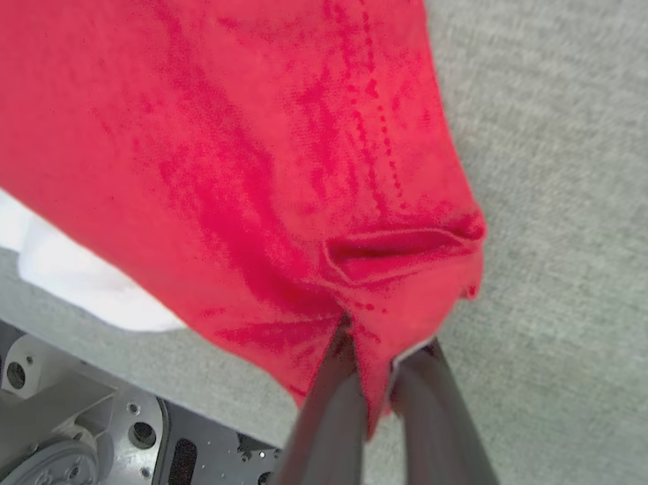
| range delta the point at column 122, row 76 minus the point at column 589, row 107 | 26mm |
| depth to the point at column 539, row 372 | 96mm |
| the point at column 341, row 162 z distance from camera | 97mm |
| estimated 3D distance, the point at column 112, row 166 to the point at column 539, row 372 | 117mm |
